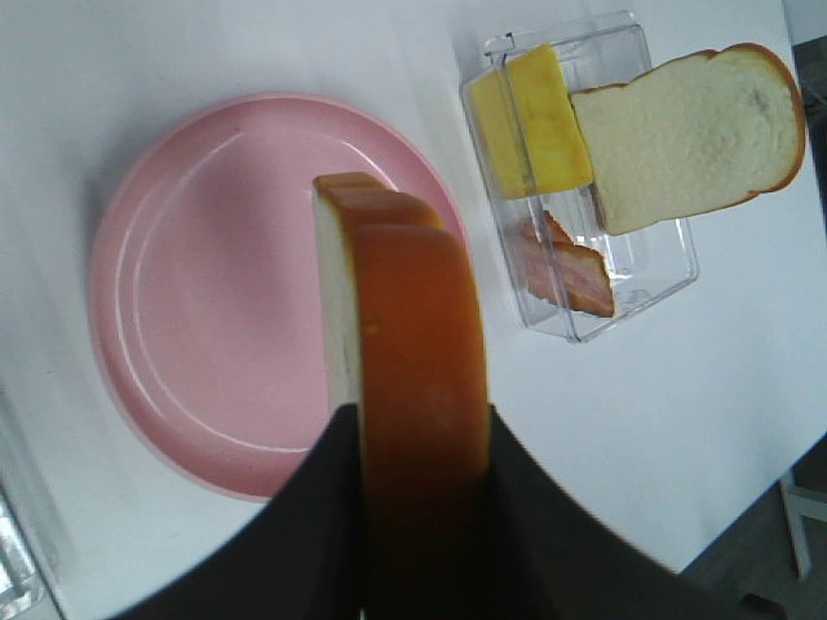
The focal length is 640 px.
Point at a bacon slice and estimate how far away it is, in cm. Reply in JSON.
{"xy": [582, 264], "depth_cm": 37.3}
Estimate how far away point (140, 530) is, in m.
0.315
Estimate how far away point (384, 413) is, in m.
0.086
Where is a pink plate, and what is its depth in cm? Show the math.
Position in the image: (204, 306)
Endpoints: (135, 426), (363, 114)
Span in pixels = √((363 − 135)² + (426 − 114)²) = 386 px
Physical span ≈ 19.4 cm
Depth = focal length × physical span / span in pixels = 640 × 19.4 / 386 = 32.2 cm
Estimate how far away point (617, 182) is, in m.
0.460
